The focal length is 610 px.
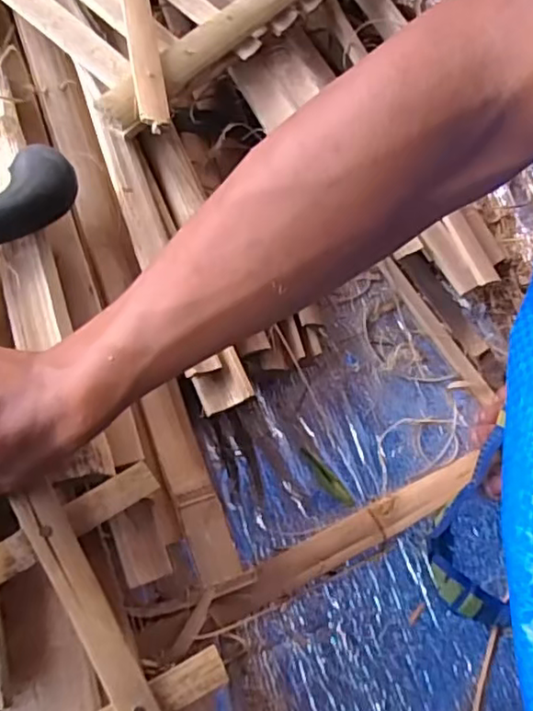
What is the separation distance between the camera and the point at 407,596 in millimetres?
484

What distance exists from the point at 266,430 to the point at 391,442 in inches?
4.24

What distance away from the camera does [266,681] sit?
46.4 centimetres

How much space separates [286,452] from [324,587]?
0.360ft

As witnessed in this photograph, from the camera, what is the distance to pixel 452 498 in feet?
1.625

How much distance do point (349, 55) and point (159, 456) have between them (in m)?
0.403

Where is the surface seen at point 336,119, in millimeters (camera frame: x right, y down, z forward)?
(26, -84, 214)

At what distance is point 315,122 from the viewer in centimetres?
21.9

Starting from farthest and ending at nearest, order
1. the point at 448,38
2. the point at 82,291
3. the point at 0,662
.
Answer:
1. the point at 82,291
2. the point at 0,662
3. the point at 448,38

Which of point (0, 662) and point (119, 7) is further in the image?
point (119, 7)

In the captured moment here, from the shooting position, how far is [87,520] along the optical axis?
1.134 ft

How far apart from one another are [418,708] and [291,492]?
0.184 metres

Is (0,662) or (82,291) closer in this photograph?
(0,662)

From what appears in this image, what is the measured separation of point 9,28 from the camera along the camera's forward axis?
0.480 metres

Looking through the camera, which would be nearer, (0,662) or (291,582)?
(0,662)

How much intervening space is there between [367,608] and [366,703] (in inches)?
2.58

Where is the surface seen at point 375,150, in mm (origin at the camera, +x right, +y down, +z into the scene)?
(39, -72, 212)

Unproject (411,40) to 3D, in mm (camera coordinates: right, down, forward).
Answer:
(49, -106, 202)

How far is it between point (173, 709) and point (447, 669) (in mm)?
244

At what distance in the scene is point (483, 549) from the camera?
0.498m

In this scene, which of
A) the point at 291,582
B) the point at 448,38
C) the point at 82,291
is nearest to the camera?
the point at 448,38

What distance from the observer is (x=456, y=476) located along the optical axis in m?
0.503

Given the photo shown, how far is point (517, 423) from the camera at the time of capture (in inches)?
9.02
